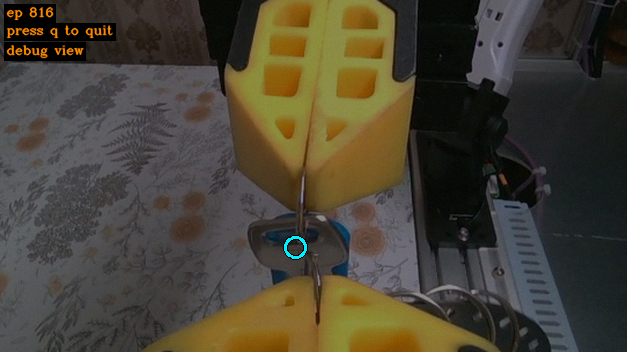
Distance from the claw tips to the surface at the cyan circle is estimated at 2.2 centimetres.
